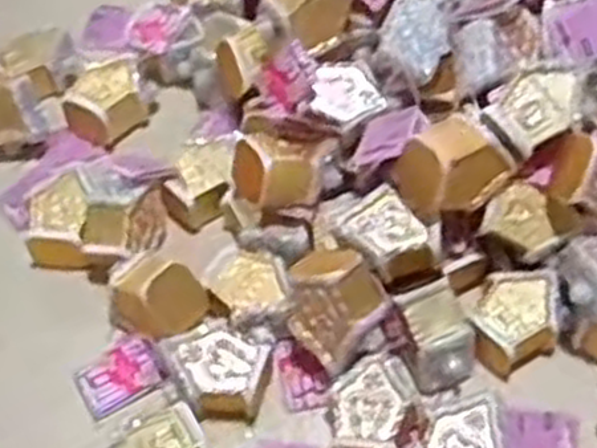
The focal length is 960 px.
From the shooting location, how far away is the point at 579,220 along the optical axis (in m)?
0.727

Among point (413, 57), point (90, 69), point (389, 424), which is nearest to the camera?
point (389, 424)

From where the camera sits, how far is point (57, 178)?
827mm

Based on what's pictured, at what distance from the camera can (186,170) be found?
0.846 meters

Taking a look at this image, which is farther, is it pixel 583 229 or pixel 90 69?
pixel 90 69

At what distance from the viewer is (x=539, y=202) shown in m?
0.741

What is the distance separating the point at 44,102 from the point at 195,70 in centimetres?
14.9

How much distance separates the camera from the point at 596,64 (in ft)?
2.482

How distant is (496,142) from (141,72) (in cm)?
36.2

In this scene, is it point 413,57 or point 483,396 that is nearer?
point 483,396

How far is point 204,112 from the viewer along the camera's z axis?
3.061 feet

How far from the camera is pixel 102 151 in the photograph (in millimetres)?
906

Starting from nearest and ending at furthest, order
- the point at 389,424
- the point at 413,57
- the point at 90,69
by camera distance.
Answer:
1. the point at 389,424
2. the point at 413,57
3. the point at 90,69

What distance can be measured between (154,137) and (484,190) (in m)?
0.338

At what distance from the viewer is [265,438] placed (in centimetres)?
73.2

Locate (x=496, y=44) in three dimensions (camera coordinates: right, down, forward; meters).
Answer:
(0.157, -0.142, 0.760)

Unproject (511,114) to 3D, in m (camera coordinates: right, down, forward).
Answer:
(0.157, -0.081, 0.706)

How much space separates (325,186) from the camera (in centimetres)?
78.1

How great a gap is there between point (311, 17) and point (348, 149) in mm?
111

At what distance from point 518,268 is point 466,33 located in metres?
0.194

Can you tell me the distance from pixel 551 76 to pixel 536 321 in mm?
185

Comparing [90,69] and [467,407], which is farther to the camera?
[90,69]

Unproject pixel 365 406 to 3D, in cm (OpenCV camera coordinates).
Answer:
(4.9, 13.2, 69.6)
